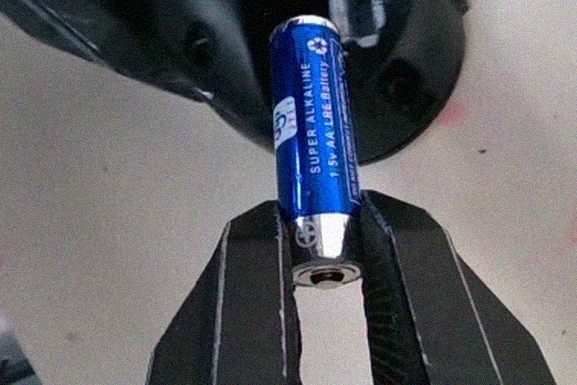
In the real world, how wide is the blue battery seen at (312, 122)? 0.014 meters
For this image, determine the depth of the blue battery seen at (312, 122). 0.106 meters
